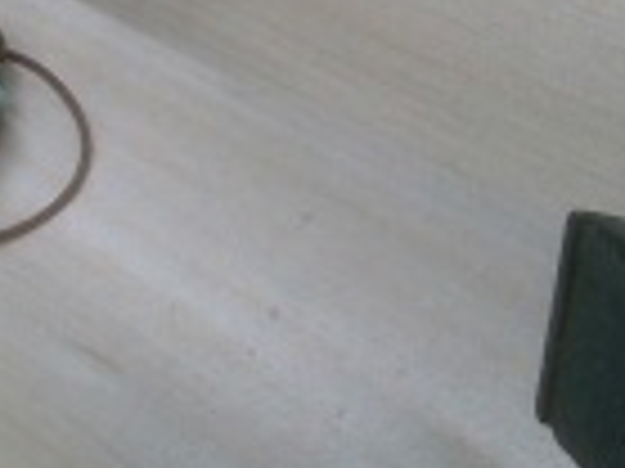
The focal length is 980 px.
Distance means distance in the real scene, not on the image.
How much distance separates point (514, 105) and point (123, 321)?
67mm

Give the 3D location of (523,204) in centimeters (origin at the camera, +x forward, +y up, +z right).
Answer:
(14.8, 0.4, 2.8)

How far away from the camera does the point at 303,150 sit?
0.491 ft

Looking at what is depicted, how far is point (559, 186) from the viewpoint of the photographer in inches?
5.88

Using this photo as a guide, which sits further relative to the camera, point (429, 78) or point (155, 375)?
point (429, 78)

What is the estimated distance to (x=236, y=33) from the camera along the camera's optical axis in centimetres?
15.9

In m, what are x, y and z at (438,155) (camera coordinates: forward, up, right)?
(0.150, 0.012, 0.017)

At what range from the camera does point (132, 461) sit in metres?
0.127

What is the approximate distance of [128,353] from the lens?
133 millimetres

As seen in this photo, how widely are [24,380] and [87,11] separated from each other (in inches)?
2.55

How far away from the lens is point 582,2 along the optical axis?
165mm

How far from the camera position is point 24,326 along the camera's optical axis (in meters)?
0.134

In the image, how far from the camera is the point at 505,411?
13.4cm

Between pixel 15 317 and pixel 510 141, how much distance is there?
76 mm

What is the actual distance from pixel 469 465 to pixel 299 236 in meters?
0.038

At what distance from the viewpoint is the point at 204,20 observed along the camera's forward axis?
0.160 meters

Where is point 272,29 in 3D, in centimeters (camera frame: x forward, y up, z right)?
(16.0, 3.3, -0.7)

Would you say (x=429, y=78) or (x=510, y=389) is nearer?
(x=510, y=389)

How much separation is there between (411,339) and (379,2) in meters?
0.058
